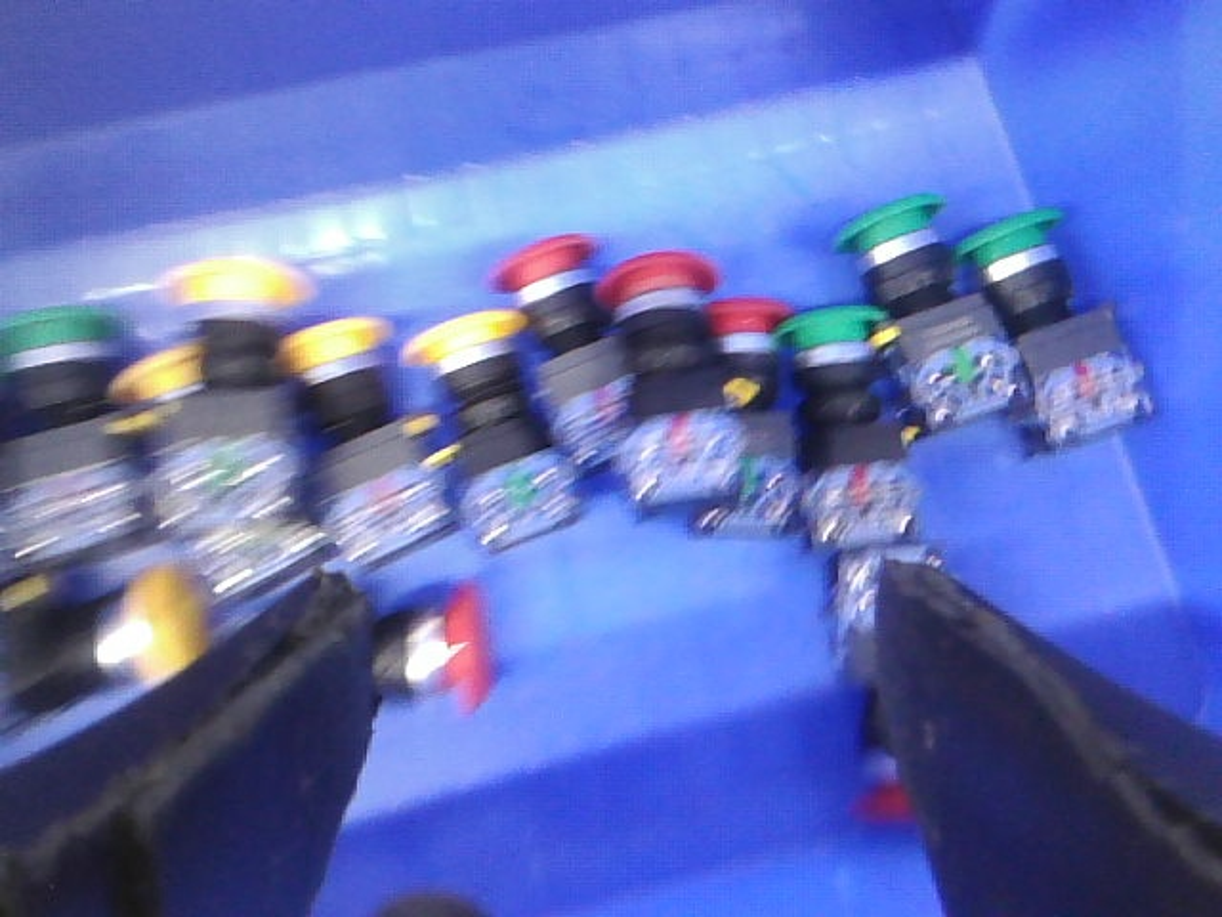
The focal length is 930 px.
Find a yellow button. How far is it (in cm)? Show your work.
Position in the image: (478, 329)
Edge pixels: (404, 355), (521, 313)
Size in pixels = sqrt((521 - 404)^2 + (355 - 313)^2) = 124 px
Actual size ≈ 4.1 cm
Distance from the camera = focal length * actual size / size in pixels = 930 * 4.1 / 124 = 30.7 cm
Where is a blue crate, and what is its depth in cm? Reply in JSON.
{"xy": [655, 763], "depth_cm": 30.6}
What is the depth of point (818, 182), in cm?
35.1
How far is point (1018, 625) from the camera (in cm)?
9.3
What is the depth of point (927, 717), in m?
0.102
